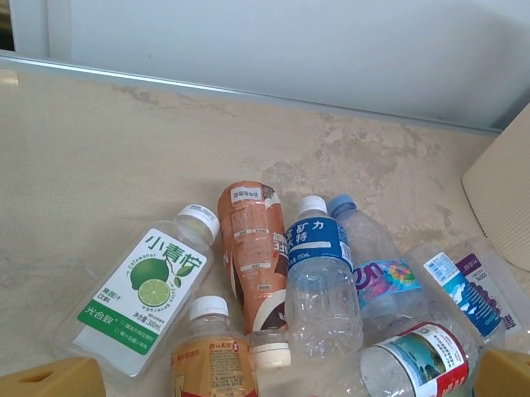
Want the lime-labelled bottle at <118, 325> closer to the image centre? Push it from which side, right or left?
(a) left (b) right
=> a
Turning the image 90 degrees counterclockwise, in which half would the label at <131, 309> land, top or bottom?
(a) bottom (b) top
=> a
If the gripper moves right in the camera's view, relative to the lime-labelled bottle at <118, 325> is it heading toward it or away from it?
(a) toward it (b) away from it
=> b
